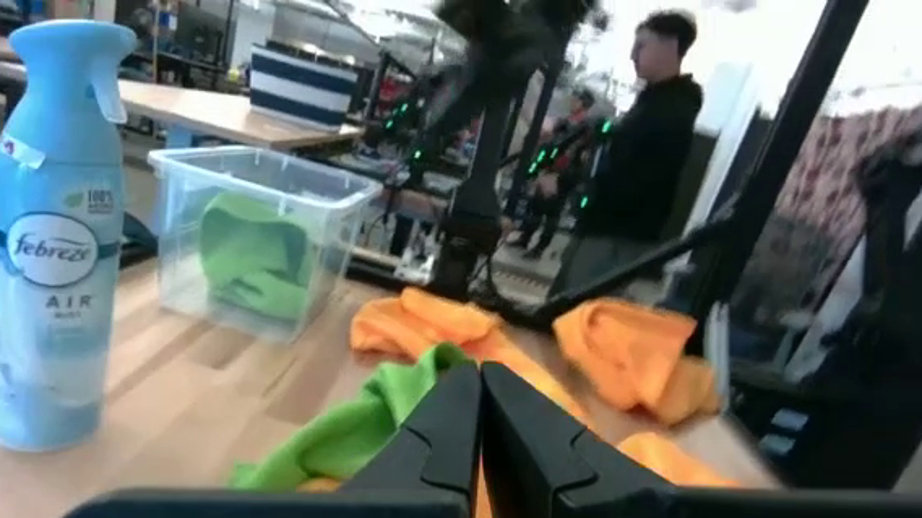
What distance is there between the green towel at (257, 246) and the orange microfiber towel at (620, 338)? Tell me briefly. Just about 40.8 centimetres.
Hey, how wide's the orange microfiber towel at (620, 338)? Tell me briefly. 12.7 centimetres wide.
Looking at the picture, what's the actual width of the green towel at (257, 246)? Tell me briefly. Around 10.7 centimetres across.
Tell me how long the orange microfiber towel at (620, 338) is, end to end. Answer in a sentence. It comes to about 20.3 centimetres.
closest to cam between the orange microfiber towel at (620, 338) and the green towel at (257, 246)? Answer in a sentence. The green towel is nearer.
